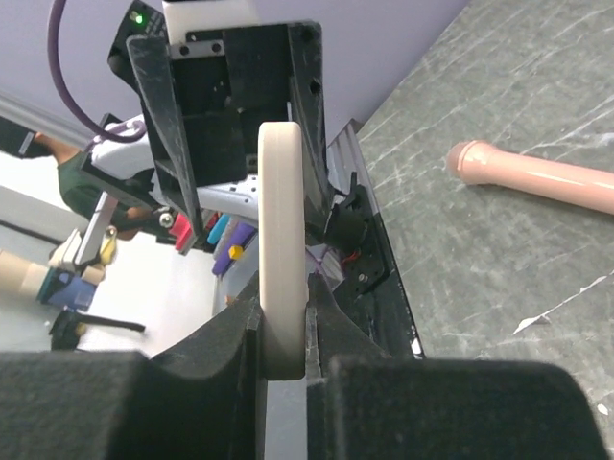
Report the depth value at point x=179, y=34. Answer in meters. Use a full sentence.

Point x=179, y=34 is at a depth of 0.247 meters.

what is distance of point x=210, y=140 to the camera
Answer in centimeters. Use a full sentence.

In this image, the depth of point x=210, y=140 is roughly 27.3 centimeters.

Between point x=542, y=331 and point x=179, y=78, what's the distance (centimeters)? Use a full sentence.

The estimated distance from point x=179, y=78 to point x=542, y=331 is 34.8 centimeters.

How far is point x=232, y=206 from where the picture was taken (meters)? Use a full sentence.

From the viewpoint of this photo, point x=232, y=206 is 0.577 meters away.

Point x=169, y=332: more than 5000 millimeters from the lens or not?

no

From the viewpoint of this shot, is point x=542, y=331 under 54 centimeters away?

yes

